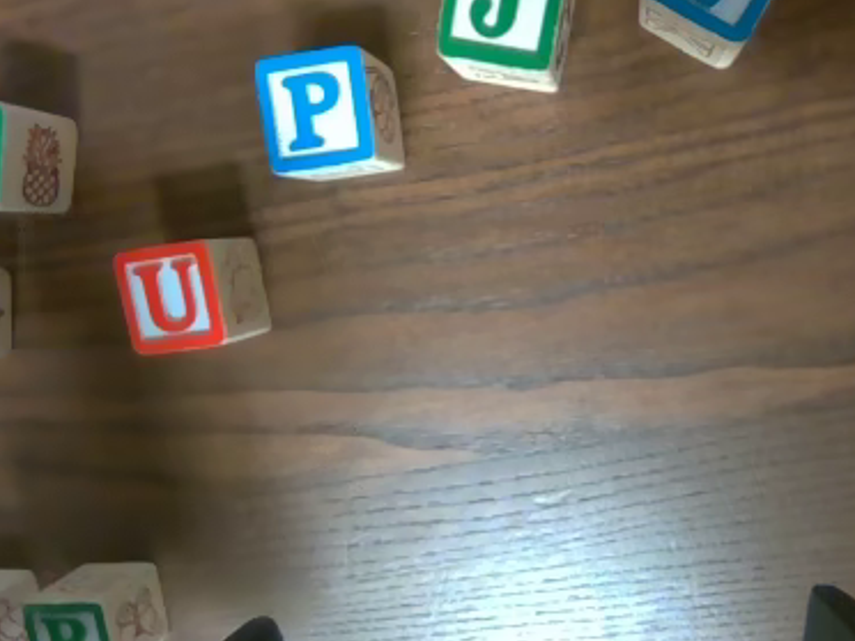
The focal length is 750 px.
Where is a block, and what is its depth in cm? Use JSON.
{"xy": [325, 88], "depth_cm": 19.6}
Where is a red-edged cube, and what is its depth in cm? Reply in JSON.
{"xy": [191, 283], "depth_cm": 21.2}
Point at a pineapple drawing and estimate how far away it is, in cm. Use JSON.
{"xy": [42, 145], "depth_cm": 22.5}
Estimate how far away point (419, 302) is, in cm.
23.5
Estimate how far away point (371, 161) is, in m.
0.200
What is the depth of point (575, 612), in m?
0.251
